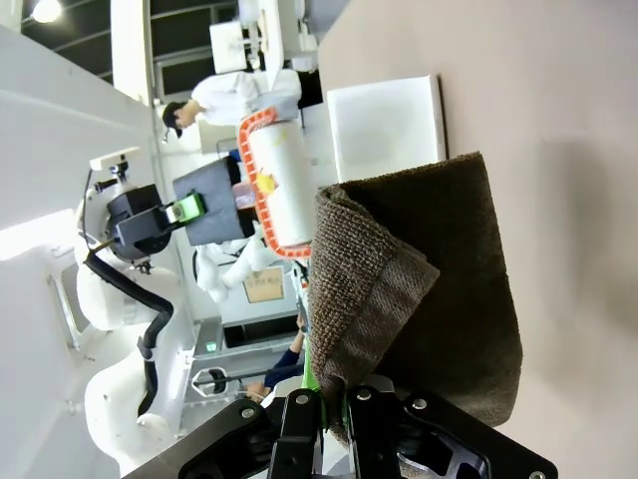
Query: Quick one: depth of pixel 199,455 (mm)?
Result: 81 mm
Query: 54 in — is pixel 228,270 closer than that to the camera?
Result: No
